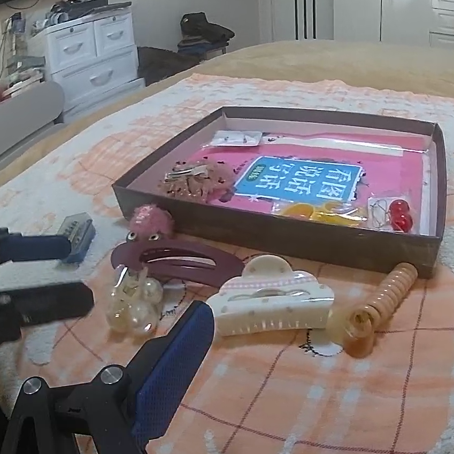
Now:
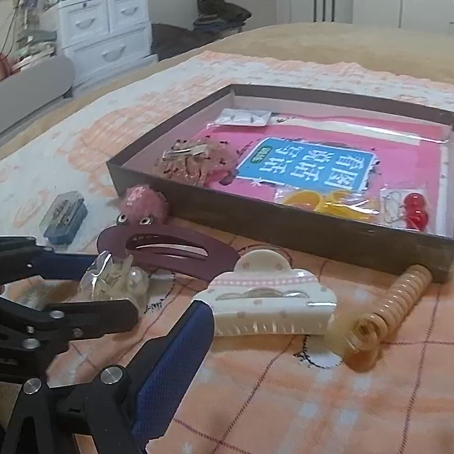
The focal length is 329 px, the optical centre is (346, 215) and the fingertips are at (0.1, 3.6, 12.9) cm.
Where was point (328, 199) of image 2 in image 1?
[320, 209]
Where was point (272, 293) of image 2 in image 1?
[276, 293]
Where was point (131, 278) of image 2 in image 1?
[147, 288]
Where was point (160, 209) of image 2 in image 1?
[167, 226]
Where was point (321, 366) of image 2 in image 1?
[324, 355]
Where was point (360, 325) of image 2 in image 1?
[356, 315]
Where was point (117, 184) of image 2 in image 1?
[123, 205]
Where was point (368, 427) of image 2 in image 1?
[370, 404]
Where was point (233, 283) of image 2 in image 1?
[242, 286]
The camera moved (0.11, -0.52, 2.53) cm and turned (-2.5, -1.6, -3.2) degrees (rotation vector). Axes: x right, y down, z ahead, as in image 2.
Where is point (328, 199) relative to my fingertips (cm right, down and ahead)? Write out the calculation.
Match in image 1: (320, 209)
Lens distortion: small
Without the rotation = (320, 209) rotated by (2.5, 1.6, 3.2) degrees = (330, 193)
Parallax in y = 193 - 199 = -6 px, too small to triangulate
Depth by eye ≈ 24.4 cm
Right of the camera = (x - centre x) * depth / focal length = (328 - 346) * 24.4 / 329 = -1.3 cm
Down from the camera = (y - centre y) * depth / focal length = (199 - 215) * 24.4 / 329 = -1.2 cm
From the fingertips = (right, down, depth) - fingertips = (-1.3, -1.2, 24.4) - (0.1, 3.6, 12.9) = (-1.4, -4.8, 11.5) cm
If I closed now, would that point be between the fingertips? no
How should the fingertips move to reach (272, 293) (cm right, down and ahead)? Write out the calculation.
Match in image 1: (276, 293)
Lens distortion: small
Without the rotation = (276, 293) rotated by (2.5, 1.6, 3.2) degrees = (282, 274)
Parallax in y = 274 - 293 = -19 px
Pixels from centre = 274 - 215 = 59 px
Depth = (focal length * move down - pixels from centre * move ahead) / parallax = (329 * (-0.52) - 59 * 2.53) / (-19) = (-171.08 - 149.27) / (-19) = -320.35 / (-19) = 16.9 cm
Right of the camera ≈ -3.9 cm
Down from the camera ≈ 4.2 cm
From the fingertips = (right, down, depth) - fingertips = (-3.9, 4.2, 16.9) - (0.1, 3.6, 12.9) = (-4.0, 0.6, 4.0) cm
If I closed now, would that point be between the fingertips? no
